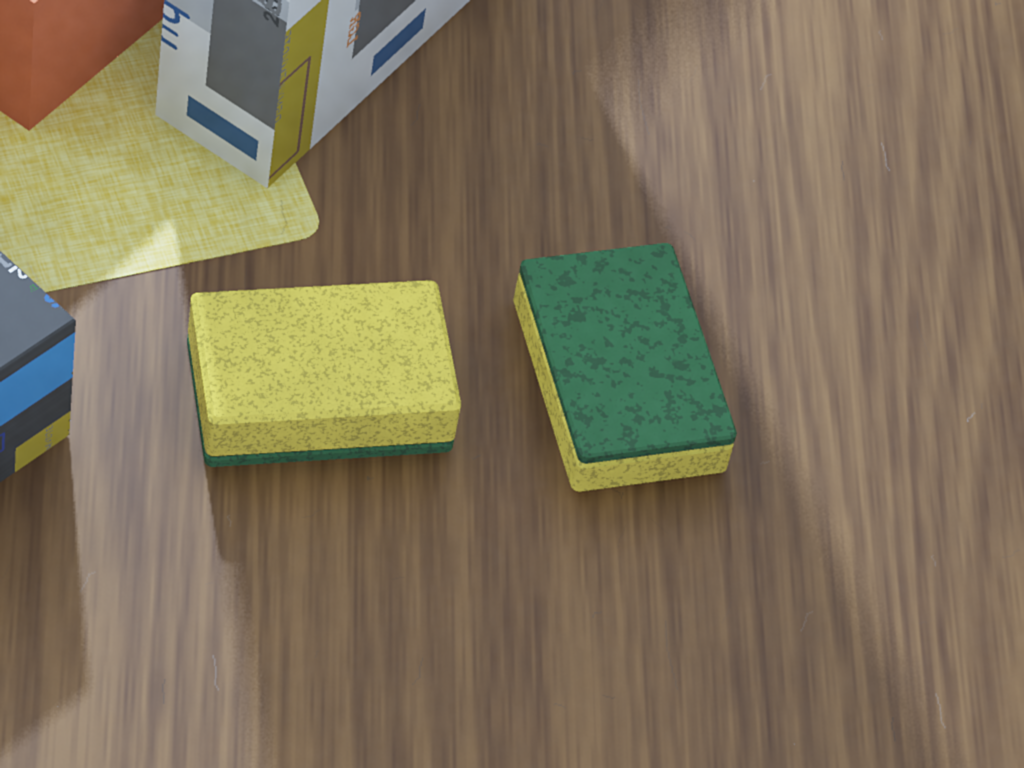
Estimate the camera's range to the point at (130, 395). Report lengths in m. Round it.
It's about 1.5 m away.
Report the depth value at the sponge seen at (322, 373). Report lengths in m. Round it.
About 1.4 m.
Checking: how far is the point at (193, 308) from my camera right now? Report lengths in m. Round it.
I'd say 1.5 m.
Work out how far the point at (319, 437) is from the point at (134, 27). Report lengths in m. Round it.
0.2 m
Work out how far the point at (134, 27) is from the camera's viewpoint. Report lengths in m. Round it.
1.6 m or so.
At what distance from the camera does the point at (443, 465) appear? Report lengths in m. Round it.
It's 1.5 m away.
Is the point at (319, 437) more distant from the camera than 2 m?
no
